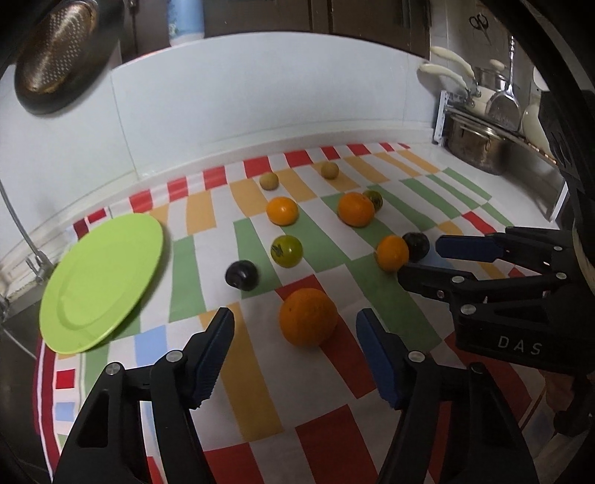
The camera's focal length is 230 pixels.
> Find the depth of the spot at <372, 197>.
Roughly 0.253 m
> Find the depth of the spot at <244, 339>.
Roughly 0.160 m
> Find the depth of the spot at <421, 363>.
Roughly 0.066 m
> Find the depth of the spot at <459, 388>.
Roughly 0.053 m
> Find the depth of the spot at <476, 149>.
Roughly 0.385 m
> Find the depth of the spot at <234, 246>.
Roughly 0.235 m
